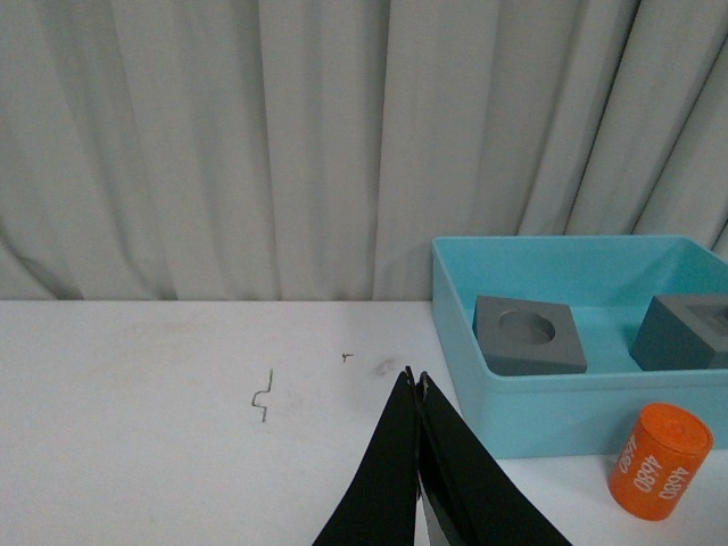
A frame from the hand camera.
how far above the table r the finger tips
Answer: The fingertips are 267mm off the table.
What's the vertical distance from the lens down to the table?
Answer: The camera is 338mm above the table.
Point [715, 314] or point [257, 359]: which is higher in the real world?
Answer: The one that's higher is point [715, 314].
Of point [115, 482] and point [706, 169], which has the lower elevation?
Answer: Of point [115, 482] and point [706, 169], point [115, 482] is lower.
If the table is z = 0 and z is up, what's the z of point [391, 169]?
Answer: Relative to the table, the height of point [391, 169] is 185mm.
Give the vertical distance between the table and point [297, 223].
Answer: Relative to the table, the height of point [297, 223] is 118mm.
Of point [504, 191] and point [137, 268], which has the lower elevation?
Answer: The one that's lower is point [137, 268].
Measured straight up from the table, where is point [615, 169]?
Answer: Measured up from the table, point [615, 169] is at 183mm.
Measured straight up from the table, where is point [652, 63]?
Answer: Relative to the table, the height of point [652, 63] is 289mm.
